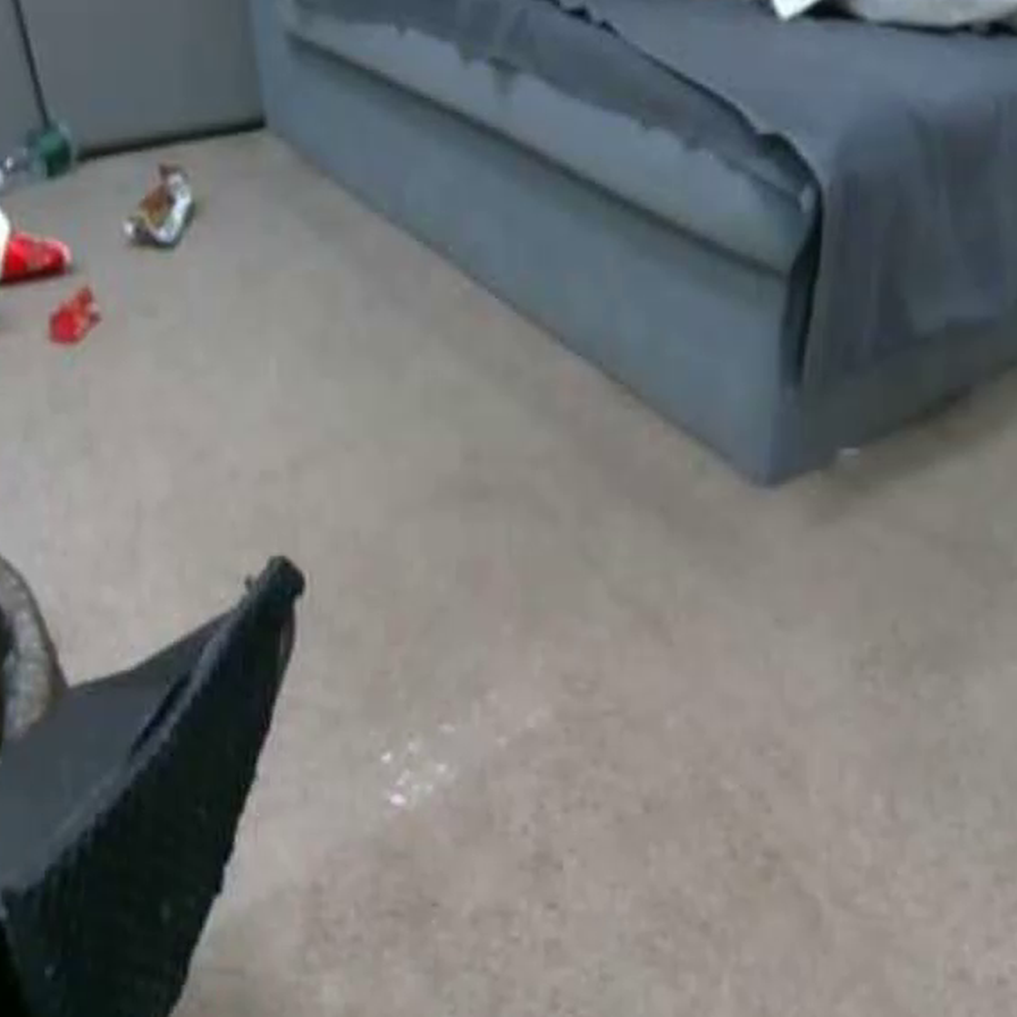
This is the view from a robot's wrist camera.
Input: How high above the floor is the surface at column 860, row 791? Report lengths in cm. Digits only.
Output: 0.0
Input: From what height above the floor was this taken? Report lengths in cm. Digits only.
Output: 42.3
